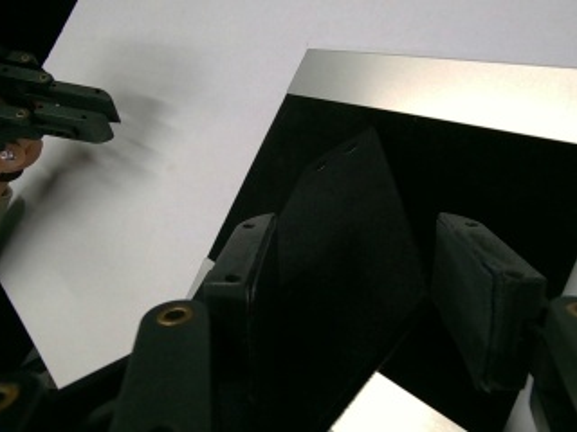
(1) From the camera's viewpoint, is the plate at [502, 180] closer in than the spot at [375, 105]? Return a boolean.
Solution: True
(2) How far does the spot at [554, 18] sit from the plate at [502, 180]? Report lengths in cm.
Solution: Best guess: 7.0 centimeters.
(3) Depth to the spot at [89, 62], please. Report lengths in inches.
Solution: Around 16.2 inches.
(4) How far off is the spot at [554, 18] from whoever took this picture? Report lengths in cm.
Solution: The camera is 14.4 centimeters from the spot at [554, 18].
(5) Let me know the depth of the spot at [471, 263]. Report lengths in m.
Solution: Close to 0.076 meters.
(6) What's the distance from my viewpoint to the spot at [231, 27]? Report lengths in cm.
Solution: I'd say 28.0 centimeters.
